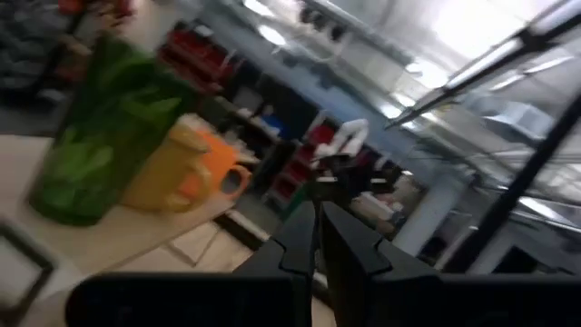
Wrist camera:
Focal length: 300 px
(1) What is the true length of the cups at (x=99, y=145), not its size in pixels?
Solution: ~0.158 m
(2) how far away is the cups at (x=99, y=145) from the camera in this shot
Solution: ~0.239 m
